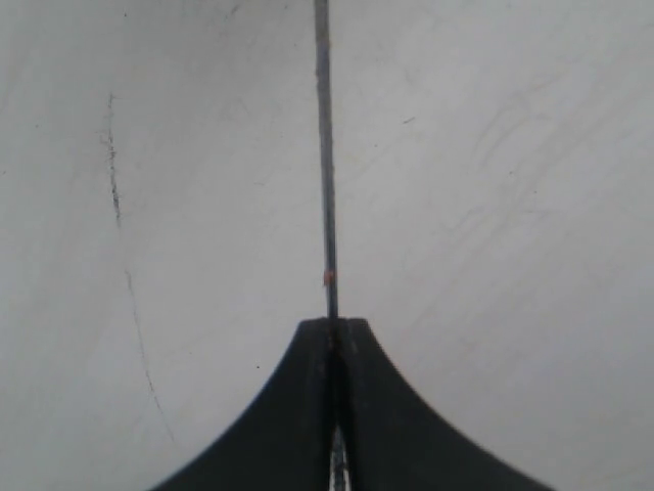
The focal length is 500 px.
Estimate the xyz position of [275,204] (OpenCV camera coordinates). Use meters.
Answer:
(-0.023, -0.008, 0.229)

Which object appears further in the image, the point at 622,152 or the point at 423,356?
the point at 423,356

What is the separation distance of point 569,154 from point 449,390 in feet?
0.390

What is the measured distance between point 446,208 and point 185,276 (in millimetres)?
135

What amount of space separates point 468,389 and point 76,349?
0.220m

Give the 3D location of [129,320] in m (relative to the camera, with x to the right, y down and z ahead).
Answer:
(-0.107, 0.054, 0.277)

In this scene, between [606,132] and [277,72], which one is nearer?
[606,132]

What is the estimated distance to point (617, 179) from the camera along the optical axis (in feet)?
0.615

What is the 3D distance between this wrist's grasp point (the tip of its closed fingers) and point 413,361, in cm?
12.9

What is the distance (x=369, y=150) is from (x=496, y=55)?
59mm

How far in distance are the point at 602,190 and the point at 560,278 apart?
0.039 meters

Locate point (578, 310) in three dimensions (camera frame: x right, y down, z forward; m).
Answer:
(0.104, 0.036, 0.207)

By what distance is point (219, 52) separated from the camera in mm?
212

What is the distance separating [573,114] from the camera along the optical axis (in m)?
0.184

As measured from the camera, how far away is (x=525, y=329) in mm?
217

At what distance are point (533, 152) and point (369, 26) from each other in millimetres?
79

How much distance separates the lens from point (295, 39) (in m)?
0.201

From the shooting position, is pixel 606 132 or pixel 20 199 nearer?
pixel 606 132

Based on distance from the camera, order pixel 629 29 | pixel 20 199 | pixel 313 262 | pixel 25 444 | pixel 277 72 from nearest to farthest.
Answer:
pixel 629 29, pixel 277 72, pixel 313 262, pixel 20 199, pixel 25 444

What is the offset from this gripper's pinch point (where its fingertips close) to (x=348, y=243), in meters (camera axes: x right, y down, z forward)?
(0.009, -0.022, 0.106)

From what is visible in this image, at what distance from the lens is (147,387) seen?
290mm

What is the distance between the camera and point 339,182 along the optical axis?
0.217 metres

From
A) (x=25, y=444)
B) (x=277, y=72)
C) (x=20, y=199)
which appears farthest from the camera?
(x=25, y=444)

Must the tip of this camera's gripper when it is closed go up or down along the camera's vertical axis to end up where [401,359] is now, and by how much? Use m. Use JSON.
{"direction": "down", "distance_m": 0.033}

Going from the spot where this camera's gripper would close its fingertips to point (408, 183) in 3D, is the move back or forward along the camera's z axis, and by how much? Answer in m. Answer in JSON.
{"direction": "forward", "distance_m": 0.090}

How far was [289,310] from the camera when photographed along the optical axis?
246mm

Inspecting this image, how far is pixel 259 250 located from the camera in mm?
239
